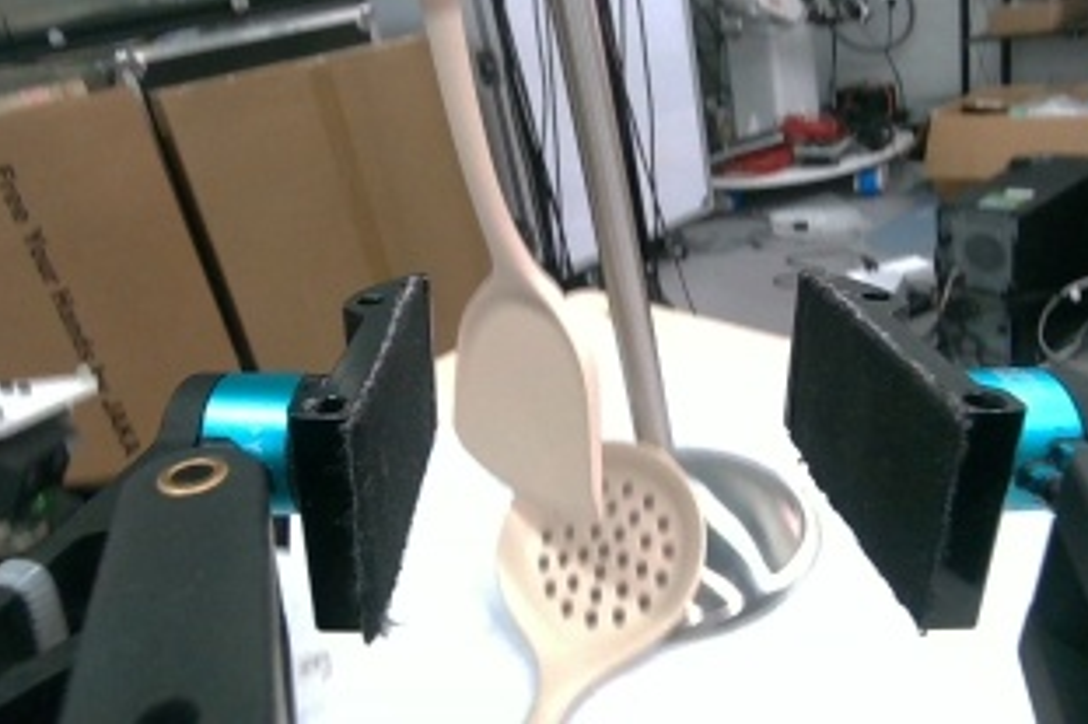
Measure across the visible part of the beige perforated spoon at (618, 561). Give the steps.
Actual span ≈ 9.6 cm
Endpoints: (520, 622), (699, 512)
Apparent span = √((699 - 520)² + (622 - 512)²) = 210 px
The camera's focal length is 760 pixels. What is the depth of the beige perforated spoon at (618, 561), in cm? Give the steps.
Depth = focal length · actual span / apparent span = 760 · 9.6 / 210 = 34.7 cm
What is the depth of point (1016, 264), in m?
1.454
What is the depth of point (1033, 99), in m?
2.424
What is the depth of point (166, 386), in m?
1.845
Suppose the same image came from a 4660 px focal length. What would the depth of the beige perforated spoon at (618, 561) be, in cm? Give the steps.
Depth = focal length · actual span / apparent span = 4660 · 9.6 / 210 = 213.0 cm
